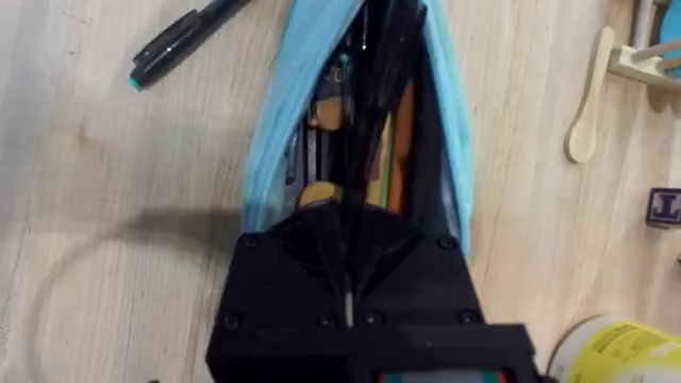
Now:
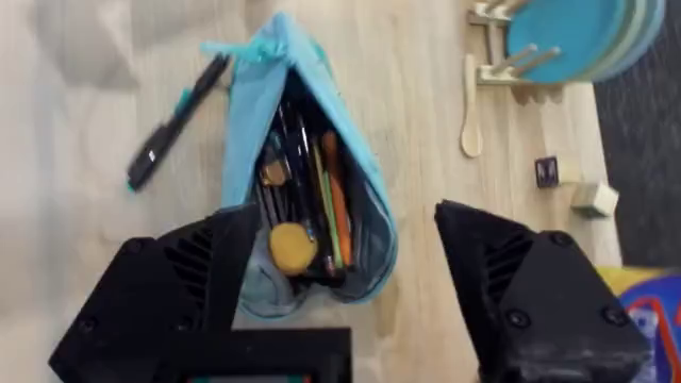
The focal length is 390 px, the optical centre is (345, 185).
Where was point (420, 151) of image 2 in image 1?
[514, 137]
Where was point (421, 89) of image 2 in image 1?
[536, 57]
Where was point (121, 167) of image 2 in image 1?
[129, 52]
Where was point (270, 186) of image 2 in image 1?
[318, 129]
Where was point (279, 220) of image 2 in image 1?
[318, 176]
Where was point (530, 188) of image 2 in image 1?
[636, 220]
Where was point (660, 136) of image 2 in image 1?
out of view
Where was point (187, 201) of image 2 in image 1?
[203, 120]
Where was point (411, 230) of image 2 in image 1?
[475, 233]
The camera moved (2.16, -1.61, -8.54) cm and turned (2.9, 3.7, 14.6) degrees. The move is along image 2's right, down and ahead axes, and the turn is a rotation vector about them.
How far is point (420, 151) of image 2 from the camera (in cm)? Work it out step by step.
Same point in image 1: (514, 137)
Lens distortion: small
Corrected for the turn = (514, 137) rotated by (-2.9, -3.7, -14.6) degrees = (470, 121)
Shift in x = 470 - 420 = 50 px
Pixels from centre = 470 - 345 = 125 px
Depth = (focal length * move right - pixels from centre * move ahead) / shift = (390 * 2.16 - 125 * (-8.54)) / 50 = (842.4 - (-1067.5)) / 50 = 1909.9 / 50 = 38.2 cm
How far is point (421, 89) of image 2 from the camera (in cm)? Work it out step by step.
Same point in image 1: (536, 57)
Lens distortion: small
Corrected for the turn = (536, 57) rotated by (-2.9, -3.7, -14.6) degrees = (469, 43)
Shift in x = 469 - 421 = 48 px
Pixels from centre = 469 - 345 = 124 px
Depth = (focal length * move right - pixels from centre * move ahead) / shift = (390 * 2.16 - 124 * (-8.54)) / 48 = (842.4 - (-1058.96)) / 48 = 1901.36 / 48 = 39.6 cm
